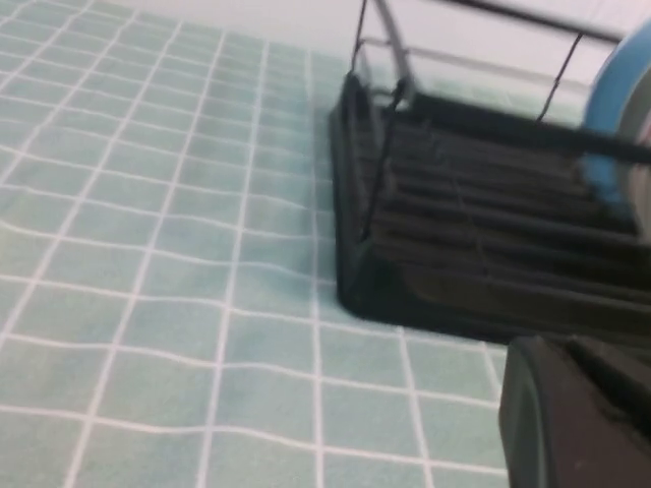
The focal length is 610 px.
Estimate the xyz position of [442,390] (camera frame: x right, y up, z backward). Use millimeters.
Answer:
(65, -73, -325)

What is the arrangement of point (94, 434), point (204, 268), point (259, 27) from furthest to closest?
point (259, 27), point (204, 268), point (94, 434)

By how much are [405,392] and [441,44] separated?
0.56 m

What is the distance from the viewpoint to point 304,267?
39.2 centimetres

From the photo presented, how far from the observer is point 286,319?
0.35 metres

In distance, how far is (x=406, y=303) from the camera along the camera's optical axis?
360mm

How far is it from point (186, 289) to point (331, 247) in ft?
0.35

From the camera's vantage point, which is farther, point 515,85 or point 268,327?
point 515,85

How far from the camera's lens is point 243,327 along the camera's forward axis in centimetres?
33.7

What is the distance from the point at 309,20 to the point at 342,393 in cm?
56.0

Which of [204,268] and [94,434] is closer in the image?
[94,434]

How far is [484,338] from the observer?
1.199ft

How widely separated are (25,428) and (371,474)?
14.9 centimetres

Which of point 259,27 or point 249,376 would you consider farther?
point 259,27

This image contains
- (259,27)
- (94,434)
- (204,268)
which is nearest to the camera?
(94,434)

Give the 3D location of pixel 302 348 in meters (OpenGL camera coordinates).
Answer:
(-0.009, -0.052, -0.332)

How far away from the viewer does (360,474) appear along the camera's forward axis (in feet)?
0.89

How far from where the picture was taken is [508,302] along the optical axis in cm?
36.8

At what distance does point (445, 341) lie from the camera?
0.36 meters

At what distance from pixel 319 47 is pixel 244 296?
1.592 ft

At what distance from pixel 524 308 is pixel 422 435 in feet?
0.38

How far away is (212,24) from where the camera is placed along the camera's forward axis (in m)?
0.74

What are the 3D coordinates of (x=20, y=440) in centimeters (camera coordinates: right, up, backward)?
(-12.4, -7.9, -25.8)
